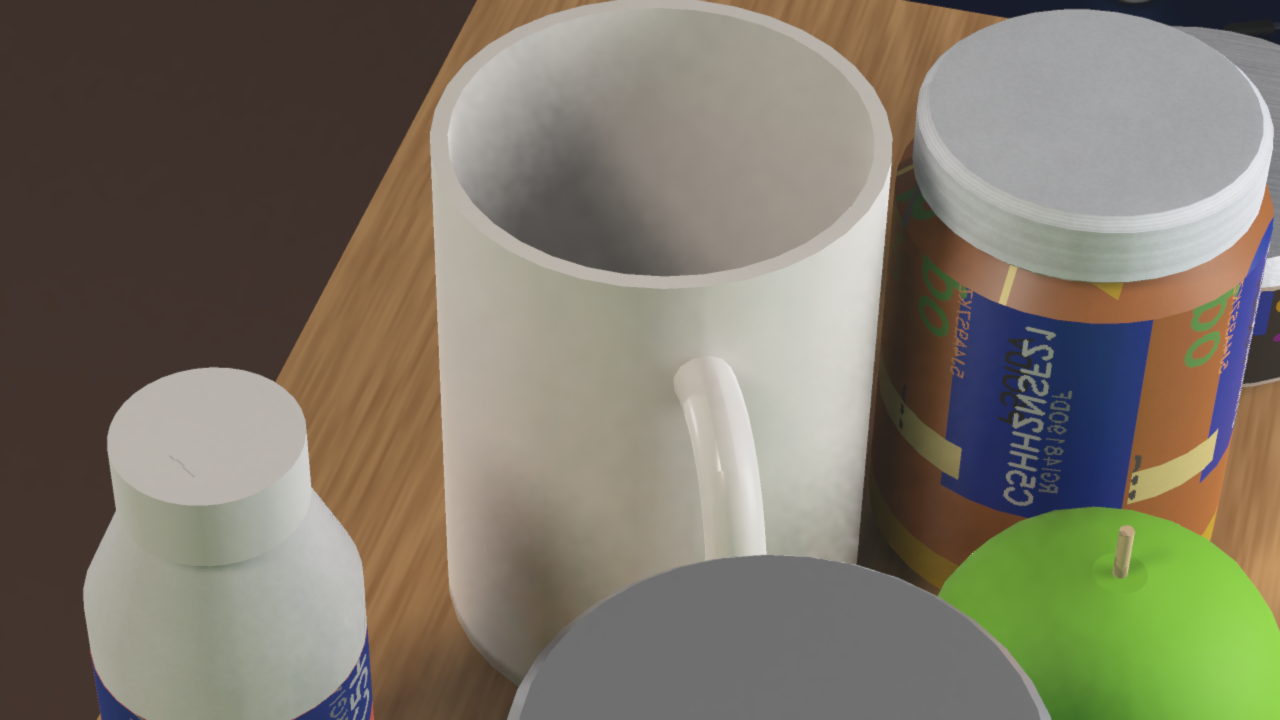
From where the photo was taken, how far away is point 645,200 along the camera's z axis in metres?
0.586

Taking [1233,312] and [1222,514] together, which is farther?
[1222,514]

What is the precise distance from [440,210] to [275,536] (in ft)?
0.249

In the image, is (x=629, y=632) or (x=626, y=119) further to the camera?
(x=626, y=119)

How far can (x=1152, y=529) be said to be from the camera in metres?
0.531

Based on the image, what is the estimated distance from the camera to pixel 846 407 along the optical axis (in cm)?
54.3

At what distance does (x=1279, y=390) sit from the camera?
641 mm

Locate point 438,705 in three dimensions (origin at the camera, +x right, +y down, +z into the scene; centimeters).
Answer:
(-3.7, 6.4, 57.6)

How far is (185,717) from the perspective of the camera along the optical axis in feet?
1.590

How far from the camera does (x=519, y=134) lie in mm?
562

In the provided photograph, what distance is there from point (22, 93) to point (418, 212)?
78.35 inches

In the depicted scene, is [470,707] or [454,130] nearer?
[454,130]

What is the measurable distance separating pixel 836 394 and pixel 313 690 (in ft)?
0.353

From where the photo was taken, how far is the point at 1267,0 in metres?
2.694

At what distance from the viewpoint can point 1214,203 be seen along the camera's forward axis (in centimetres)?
52.8

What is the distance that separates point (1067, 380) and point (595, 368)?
3.41 inches

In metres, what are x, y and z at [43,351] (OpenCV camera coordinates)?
(-0.453, -0.006, 2.373)

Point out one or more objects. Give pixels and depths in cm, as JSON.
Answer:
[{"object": "bottle", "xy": [223, 564], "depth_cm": 47.1}]
